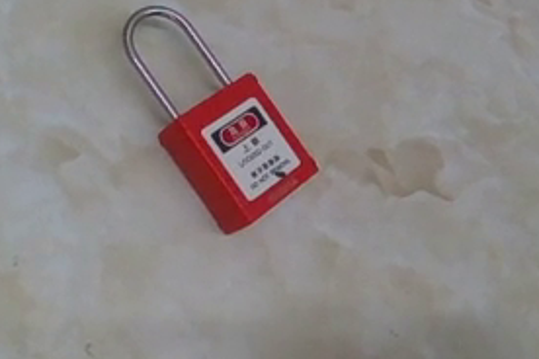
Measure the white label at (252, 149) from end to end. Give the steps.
Real size ≈ 3.0 cm
Edge pixels: (228, 114), (276, 183)
Apparent size = √((276 - 228)² + (183 - 114)²) = 84 px
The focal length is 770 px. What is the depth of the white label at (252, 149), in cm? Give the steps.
Distance from the camera = focal length × real size / apparent size = 770 × 3.0 / 84 = 27.5 cm
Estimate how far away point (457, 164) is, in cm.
34.1
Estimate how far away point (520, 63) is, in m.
0.38
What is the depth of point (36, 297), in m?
0.25
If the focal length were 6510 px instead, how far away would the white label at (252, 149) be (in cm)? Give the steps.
Distance from the camera = focal length × real size / apparent size = 6510 × 3.0 / 84 = 232.5 cm
